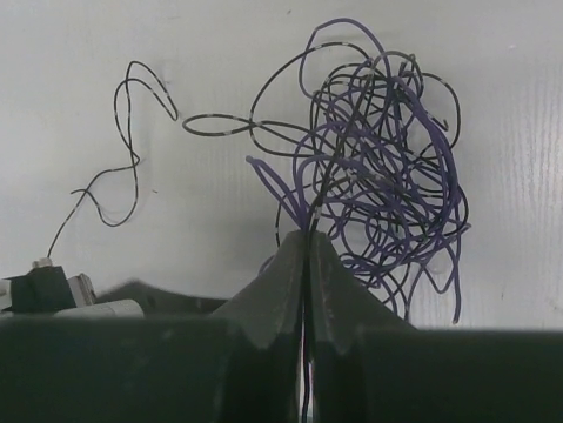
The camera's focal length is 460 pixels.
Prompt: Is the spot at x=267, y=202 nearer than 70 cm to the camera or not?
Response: yep

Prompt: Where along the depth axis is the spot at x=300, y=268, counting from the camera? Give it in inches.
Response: 4.3 in

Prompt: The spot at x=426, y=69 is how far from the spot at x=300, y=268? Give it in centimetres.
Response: 20.1 cm

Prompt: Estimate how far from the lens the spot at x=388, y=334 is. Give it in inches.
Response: 1.3 in

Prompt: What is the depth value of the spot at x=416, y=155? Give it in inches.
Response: 10.6 in

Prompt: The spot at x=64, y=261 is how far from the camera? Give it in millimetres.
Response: 386 mm

